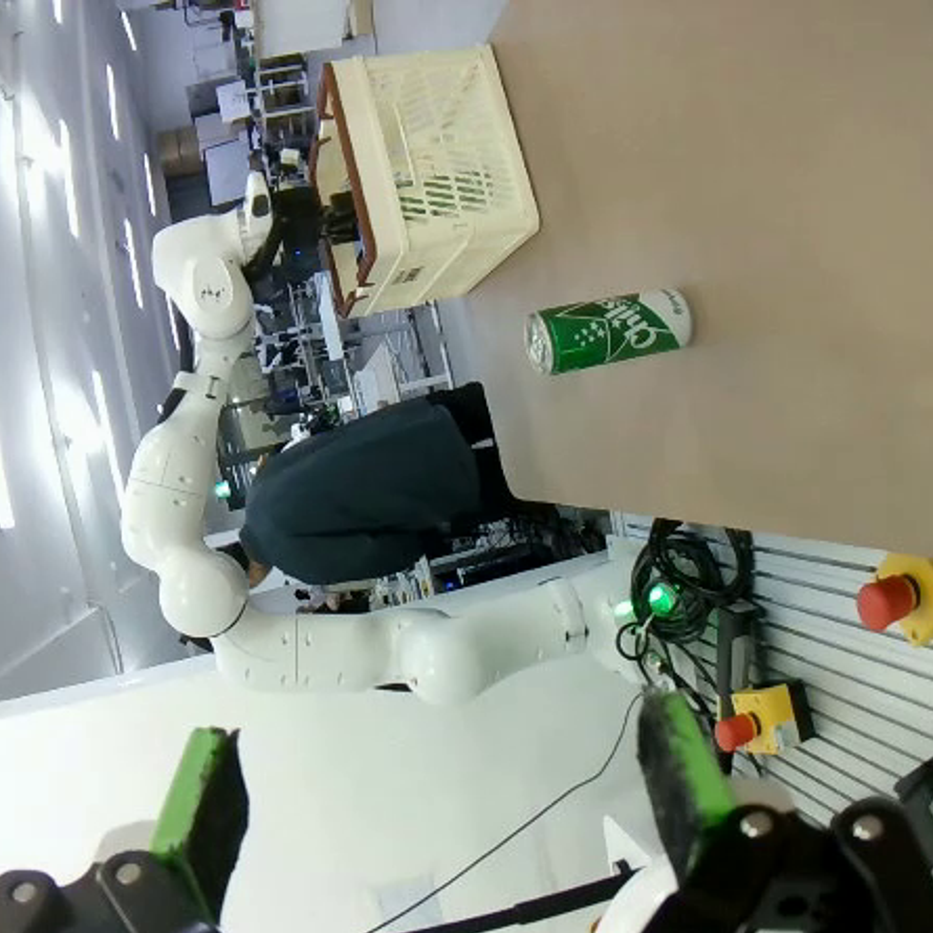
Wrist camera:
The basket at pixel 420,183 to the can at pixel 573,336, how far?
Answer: 33.8 cm
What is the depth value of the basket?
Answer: 78.4 cm
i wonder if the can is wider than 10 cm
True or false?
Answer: false
